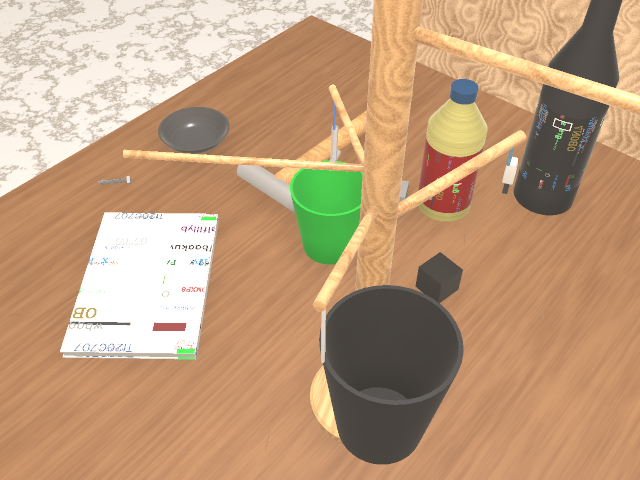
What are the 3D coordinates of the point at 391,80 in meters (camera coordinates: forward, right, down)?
(0.403, 0.042, -0.093)

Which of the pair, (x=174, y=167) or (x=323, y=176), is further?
(x=174, y=167)

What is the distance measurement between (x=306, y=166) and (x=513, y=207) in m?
0.49

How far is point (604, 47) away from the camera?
720 millimetres

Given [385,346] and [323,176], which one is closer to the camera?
[385,346]

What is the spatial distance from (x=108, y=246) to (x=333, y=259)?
266 millimetres

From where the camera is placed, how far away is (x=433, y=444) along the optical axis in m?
0.66

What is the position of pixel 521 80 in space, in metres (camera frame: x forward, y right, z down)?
(1.306, 0.379, -0.300)

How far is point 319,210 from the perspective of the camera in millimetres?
838

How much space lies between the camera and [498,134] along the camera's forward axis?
3.231 ft

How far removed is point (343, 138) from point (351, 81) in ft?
0.56

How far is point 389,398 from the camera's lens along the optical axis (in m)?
0.53

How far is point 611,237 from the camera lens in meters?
0.85

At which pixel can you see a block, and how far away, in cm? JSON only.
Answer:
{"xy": [439, 277], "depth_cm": 75.8}

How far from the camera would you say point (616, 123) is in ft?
4.02

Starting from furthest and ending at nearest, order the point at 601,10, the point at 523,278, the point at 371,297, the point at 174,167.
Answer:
the point at 174,167 > the point at 523,278 > the point at 601,10 > the point at 371,297

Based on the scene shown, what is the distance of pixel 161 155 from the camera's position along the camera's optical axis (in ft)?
1.52

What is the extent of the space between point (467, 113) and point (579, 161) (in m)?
0.15

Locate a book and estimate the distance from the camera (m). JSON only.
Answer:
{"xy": [144, 288], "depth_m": 0.777}
